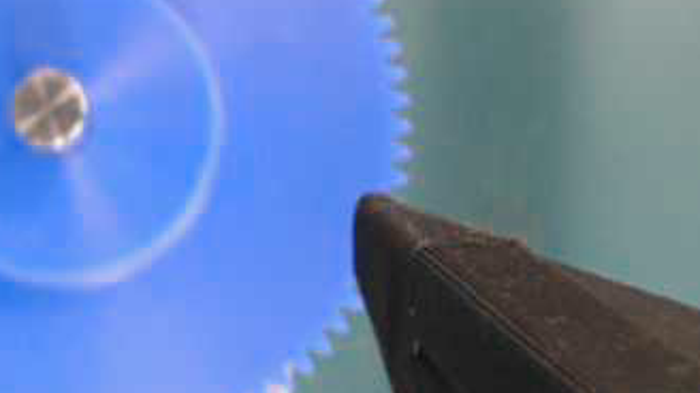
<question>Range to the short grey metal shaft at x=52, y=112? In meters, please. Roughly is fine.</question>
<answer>Roughly 0.20m.</answer>
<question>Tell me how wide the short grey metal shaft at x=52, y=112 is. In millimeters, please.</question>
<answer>Roughly 10mm.</answer>
